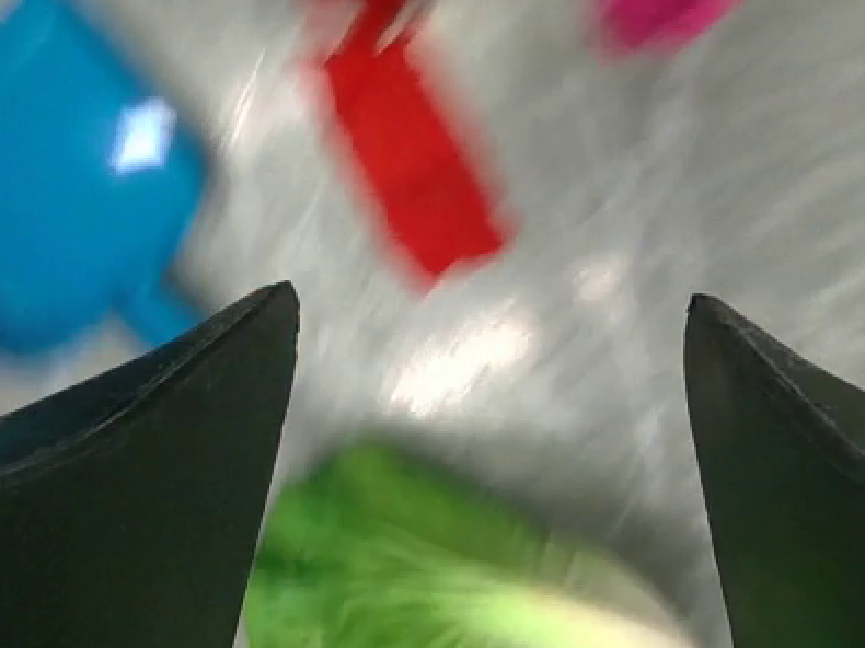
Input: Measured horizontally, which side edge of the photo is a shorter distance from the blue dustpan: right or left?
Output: left
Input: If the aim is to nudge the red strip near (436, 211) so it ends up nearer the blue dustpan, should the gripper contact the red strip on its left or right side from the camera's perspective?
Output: right
